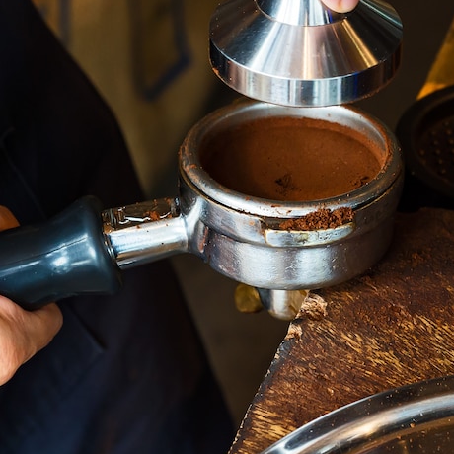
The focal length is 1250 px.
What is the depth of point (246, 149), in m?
0.420
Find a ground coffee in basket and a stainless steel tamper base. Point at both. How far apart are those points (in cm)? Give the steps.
Ground coffee in basket: pixel (291, 158), depth ~ 41.8 cm
Stainless steel tamper base: pixel (305, 53), depth ~ 36.1 cm
Gap across the image ~ 3.0 cm
Depth gap = 41.8 - 36.1 = 5.7 cm
Total distance = sqrt(gap across the image**2 + depth gap**2) = sqrt(3.0**2 + 5.7**2) = 6.4 cm
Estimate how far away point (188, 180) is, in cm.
39.0
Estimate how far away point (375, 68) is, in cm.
36.6
